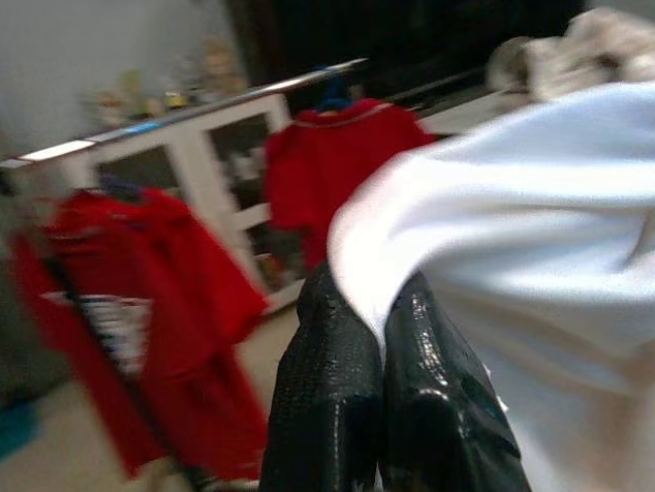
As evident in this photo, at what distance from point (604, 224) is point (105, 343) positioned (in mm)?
886

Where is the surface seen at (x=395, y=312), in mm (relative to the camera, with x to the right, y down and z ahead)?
(11, 11, 70)

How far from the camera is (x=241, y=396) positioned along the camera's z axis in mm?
850

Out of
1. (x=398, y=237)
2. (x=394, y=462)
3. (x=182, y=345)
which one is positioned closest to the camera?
(x=394, y=462)

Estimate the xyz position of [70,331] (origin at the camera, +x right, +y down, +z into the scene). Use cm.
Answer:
(-49.8, 16.6, 80.8)

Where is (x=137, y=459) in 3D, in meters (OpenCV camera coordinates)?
(-0.420, 0.473, 0.920)

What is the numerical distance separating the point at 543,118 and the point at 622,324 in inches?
2.09

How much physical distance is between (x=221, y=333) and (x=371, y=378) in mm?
728

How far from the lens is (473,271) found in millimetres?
93

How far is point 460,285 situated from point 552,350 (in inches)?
1.40

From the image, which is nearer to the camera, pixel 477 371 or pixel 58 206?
pixel 477 371

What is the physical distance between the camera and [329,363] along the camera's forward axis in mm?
61

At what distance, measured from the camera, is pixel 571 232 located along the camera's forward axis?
9.9 cm

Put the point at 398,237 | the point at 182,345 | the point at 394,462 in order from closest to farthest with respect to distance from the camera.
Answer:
the point at 394,462
the point at 398,237
the point at 182,345

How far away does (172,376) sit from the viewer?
77.4 cm

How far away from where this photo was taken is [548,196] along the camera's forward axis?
0.322ft

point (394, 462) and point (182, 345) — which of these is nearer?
point (394, 462)

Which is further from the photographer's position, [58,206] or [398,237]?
[58,206]

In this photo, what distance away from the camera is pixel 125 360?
81.9cm

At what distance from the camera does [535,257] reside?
0.320 feet

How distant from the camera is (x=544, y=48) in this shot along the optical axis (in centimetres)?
84.7
